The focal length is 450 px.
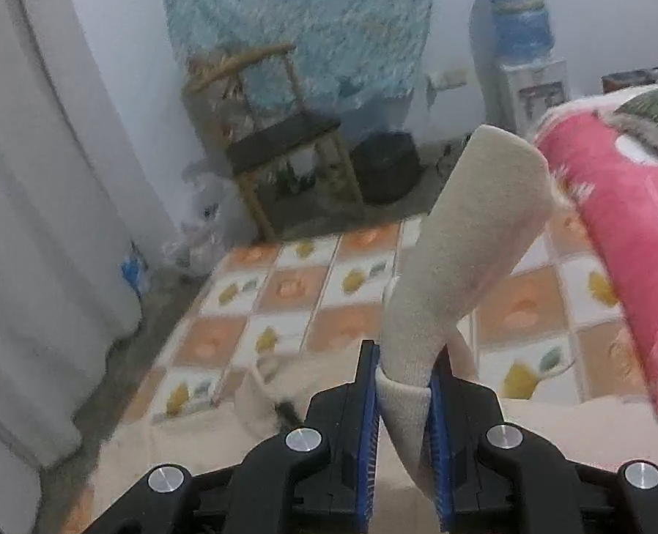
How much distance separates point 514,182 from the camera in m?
0.084

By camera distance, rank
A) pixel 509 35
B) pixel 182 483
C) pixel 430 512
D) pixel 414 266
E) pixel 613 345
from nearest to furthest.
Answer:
pixel 182 483 < pixel 414 266 < pixel 430 512 < pixel 613 345 < pixel 509 35

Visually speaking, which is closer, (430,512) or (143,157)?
(430,512)

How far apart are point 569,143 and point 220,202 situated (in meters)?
1.574

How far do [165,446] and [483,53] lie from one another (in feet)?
6.172

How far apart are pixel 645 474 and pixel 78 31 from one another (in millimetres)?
1915

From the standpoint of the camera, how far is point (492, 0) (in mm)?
1443

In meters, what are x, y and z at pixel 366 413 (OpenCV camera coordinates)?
(0.007, 0.031, 0.091)

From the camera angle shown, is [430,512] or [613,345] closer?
[430,512]

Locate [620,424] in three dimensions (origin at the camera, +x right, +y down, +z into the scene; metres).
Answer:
(0.202, 0.117, 0.258)

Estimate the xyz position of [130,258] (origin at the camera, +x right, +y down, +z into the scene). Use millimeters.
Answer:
(-881, -29, 1855)

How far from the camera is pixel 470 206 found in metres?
0.089

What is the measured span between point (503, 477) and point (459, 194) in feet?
0.188

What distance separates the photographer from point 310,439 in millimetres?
80

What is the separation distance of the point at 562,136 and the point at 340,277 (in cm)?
39.2

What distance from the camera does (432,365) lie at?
0.336 feet

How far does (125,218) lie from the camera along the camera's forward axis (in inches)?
73.03

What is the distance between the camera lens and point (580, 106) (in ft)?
2.027

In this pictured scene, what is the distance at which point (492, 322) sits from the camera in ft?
1.397

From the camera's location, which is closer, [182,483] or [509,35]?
[182,483]

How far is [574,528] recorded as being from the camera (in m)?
0.050

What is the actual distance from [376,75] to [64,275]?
4.962 feet

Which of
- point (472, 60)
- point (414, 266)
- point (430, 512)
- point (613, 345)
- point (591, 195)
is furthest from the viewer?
point (472, 60)
